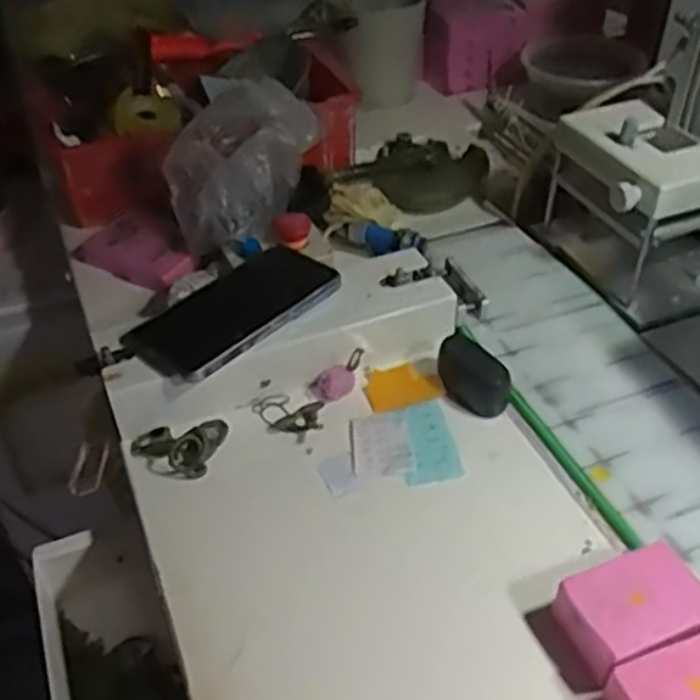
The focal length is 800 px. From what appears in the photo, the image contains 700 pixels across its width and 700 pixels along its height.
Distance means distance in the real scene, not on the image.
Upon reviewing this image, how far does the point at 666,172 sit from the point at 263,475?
0.354 m

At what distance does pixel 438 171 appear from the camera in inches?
32.23

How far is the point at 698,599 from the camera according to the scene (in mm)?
407

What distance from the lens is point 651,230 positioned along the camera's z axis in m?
0.583

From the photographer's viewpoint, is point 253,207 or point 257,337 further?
point 253,207

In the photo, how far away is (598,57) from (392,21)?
240mm

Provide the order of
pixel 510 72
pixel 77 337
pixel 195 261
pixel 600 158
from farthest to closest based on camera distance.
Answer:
1. pixel 510 72
2. pixel 77 337
3. pixel 195 261
4. pixel 600 158

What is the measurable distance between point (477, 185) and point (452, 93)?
243 mm

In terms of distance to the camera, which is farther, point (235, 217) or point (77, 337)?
point (77, 337)

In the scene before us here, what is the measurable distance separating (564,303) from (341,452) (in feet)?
0.754

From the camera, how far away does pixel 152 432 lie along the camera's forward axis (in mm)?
535

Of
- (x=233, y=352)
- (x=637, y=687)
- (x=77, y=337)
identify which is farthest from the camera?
(x=77, y=337)

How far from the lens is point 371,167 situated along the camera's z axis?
816mm

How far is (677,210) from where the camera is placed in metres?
0.577

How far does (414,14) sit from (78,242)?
442 millimetres

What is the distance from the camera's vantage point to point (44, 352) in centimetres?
75.3

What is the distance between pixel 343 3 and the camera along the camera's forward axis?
3.036 ft

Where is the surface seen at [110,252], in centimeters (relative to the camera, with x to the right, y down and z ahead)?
(-20.8, -8.4, 69.4)

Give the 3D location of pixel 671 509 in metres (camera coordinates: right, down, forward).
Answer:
(0.194, 0.096, 0.477)

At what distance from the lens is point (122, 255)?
0.695m

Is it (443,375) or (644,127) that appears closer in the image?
(443,375)

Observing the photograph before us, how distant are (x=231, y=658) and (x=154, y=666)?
0.423 ft

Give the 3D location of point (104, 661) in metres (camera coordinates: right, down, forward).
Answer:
(-0.166, 0.210, 0.531)
